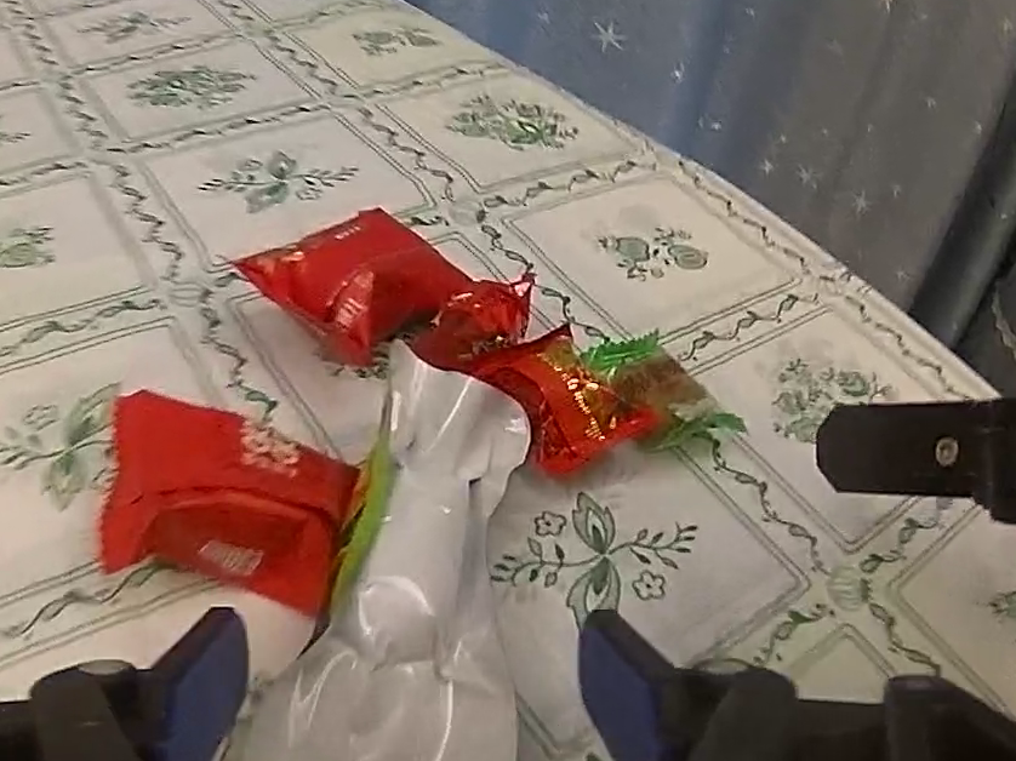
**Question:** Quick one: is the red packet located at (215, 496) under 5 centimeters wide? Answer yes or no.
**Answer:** Yes.

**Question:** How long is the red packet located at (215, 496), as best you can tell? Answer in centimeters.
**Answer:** Around 5.0 centimeters.

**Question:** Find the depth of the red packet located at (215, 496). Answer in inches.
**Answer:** Around 7.2 inches.

